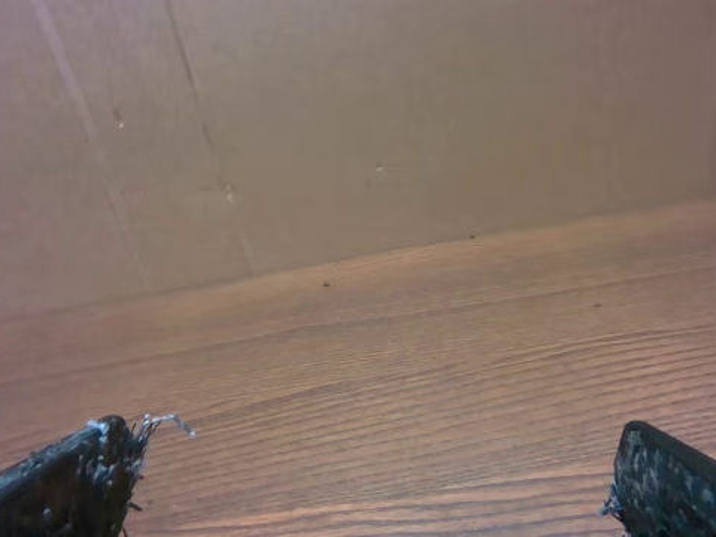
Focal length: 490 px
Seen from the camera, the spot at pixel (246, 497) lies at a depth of 0.328 m.
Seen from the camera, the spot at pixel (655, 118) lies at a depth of 0.560 m.
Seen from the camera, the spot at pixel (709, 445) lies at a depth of 0.283 m.
